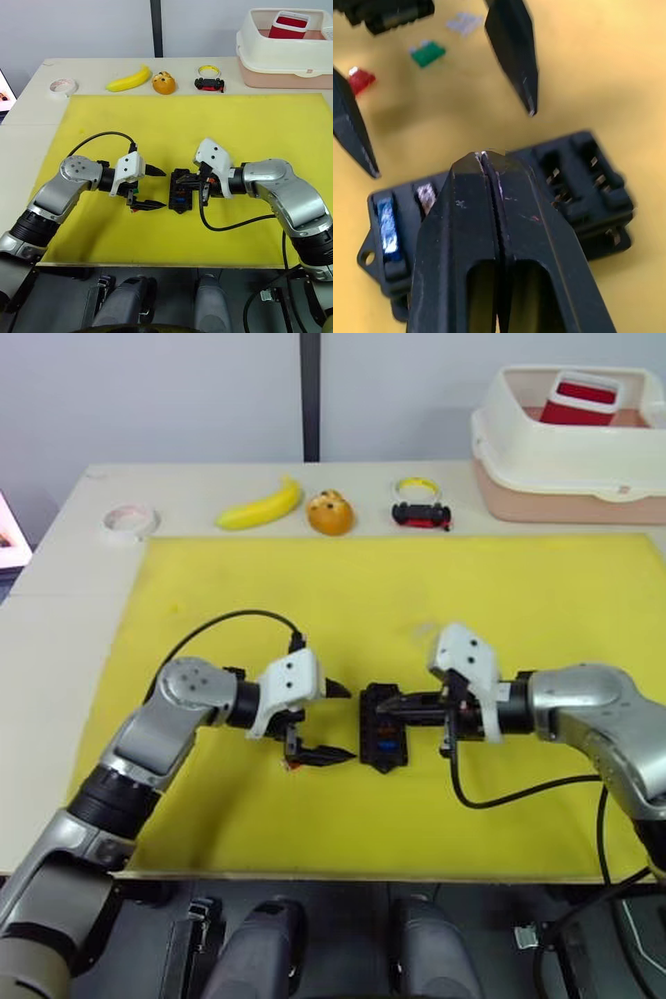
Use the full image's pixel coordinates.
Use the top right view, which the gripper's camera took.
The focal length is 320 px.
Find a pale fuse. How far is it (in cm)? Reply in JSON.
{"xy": [465, 22], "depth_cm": 20.8}
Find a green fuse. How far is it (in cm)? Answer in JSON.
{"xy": [428, 54], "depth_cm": 19.1}
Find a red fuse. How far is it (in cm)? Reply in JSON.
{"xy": [361, 81], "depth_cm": 18.0}
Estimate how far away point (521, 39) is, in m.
0.143
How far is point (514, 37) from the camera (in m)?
0.144
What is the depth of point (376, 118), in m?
0.173
